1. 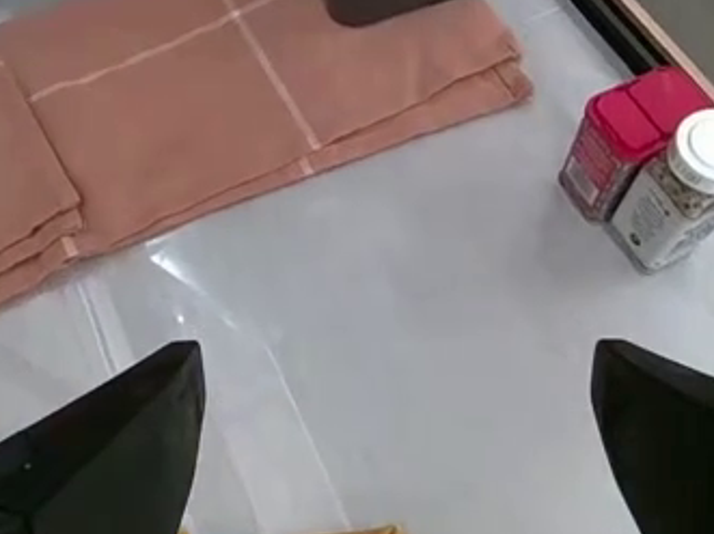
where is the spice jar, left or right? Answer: right
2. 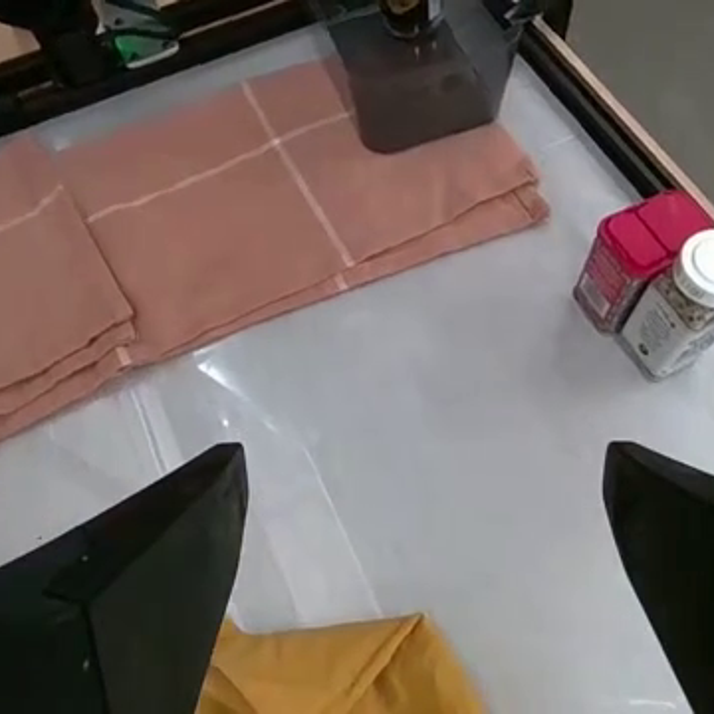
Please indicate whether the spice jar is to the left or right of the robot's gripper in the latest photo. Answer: right
